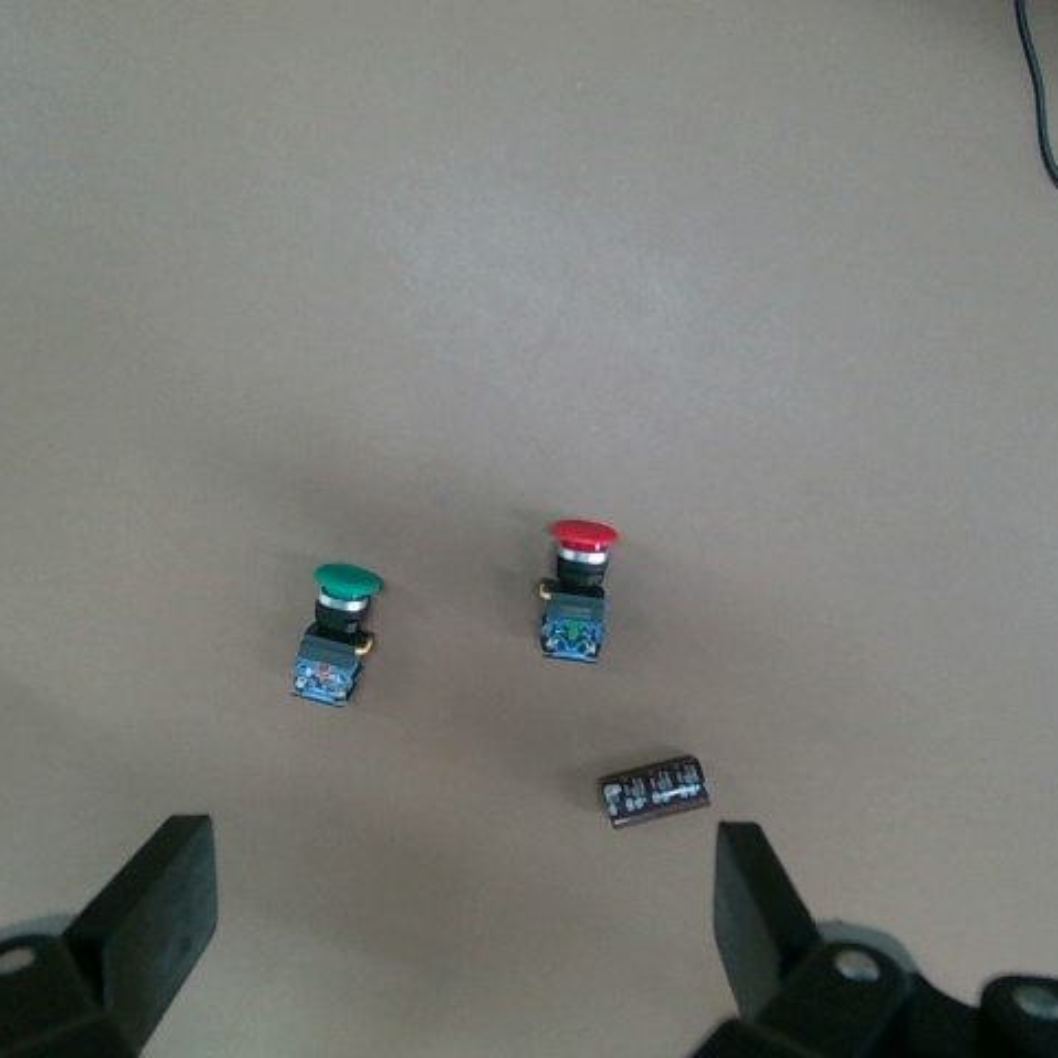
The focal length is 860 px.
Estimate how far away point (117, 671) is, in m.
0.528
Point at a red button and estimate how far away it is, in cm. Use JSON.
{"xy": [576, 534], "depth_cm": 48.6}
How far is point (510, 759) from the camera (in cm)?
53.4
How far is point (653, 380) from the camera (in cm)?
49.7
